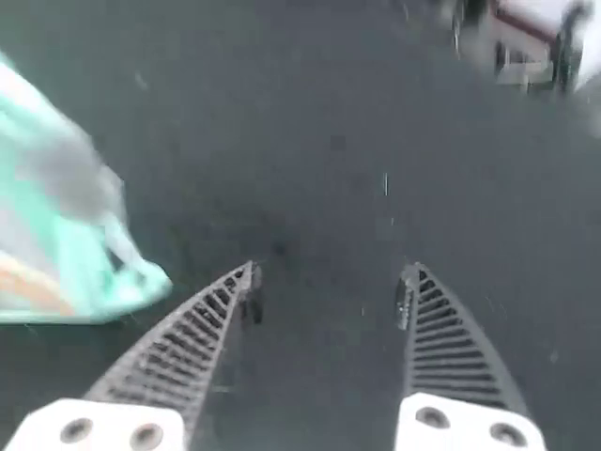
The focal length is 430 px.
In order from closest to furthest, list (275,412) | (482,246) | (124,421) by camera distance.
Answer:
(124,421) < (275,412) < (482,246)

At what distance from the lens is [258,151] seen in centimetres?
29.8

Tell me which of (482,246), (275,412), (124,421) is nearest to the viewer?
(124,421)

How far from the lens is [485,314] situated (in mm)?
280

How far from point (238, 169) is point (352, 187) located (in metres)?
0.081

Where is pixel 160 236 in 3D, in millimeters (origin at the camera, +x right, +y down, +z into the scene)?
(-84, 10, 264)

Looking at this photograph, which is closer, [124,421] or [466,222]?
[124,421]

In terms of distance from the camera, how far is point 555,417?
260mm

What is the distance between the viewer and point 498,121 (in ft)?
1.115

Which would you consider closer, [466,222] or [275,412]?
[275,412]

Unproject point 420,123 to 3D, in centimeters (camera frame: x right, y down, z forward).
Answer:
(9.6, -7.4, 32.8)

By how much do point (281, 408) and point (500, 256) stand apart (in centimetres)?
18.0

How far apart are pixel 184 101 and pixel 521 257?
10.28 inches

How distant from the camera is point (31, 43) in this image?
303 mm

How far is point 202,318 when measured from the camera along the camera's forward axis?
106 mm

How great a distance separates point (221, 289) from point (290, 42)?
0.272 metres

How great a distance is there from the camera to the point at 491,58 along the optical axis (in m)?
0.365

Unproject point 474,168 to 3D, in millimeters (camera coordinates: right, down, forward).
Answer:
(134, -38, 320)

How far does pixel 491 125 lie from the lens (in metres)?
0.338

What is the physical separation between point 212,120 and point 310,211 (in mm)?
95

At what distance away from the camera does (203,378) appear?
0.090m

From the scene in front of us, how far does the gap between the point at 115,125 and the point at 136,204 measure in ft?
0.199

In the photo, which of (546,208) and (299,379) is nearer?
(299,379)
